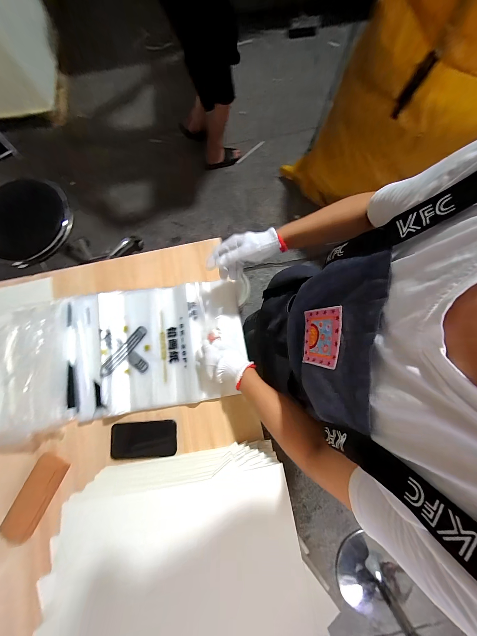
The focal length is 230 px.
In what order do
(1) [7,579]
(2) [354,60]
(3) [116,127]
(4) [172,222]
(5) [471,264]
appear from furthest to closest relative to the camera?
(3) [116,127]
(4) [172,222]
(2) [354,60]
(1) [7,579]
(5) [471,264]

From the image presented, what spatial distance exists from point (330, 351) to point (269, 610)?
0.411 metres

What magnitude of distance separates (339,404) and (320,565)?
5.101ft

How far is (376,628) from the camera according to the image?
1160mm

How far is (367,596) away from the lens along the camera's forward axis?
115.7cm

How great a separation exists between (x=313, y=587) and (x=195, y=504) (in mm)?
219

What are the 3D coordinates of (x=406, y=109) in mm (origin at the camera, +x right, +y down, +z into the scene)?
(630, -781, 858)

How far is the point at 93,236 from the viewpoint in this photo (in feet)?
5.580

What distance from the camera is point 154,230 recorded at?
1578 mm

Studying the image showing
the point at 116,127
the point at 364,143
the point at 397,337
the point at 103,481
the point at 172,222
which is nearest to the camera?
the point at 397,337

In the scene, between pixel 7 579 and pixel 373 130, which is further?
pixel 373 130

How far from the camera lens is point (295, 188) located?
61.02 inches

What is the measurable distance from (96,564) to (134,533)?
71 mm

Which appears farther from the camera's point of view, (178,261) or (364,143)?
(364,143)

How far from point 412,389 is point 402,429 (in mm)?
36

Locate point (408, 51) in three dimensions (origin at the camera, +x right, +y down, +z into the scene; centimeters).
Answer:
(61.8, -96.7, 83.3)

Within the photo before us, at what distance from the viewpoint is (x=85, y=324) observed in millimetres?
592

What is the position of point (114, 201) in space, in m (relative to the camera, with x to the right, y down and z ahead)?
(-0.875, -0.825, 1.620)

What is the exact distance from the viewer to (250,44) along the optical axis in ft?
6.113

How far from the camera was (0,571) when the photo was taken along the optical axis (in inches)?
20.54

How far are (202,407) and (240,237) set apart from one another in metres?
0.405

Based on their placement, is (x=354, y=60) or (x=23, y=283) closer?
(x=23, y=283)

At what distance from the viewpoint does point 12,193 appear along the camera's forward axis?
2.884ft
